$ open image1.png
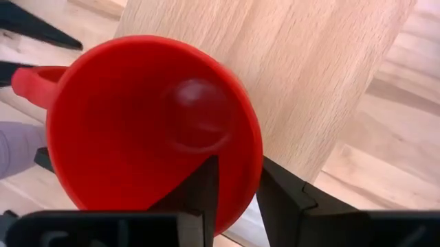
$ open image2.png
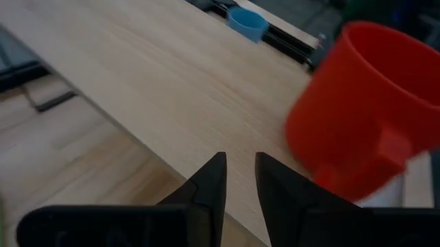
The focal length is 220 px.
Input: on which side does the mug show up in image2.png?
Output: right
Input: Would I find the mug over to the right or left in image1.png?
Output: left
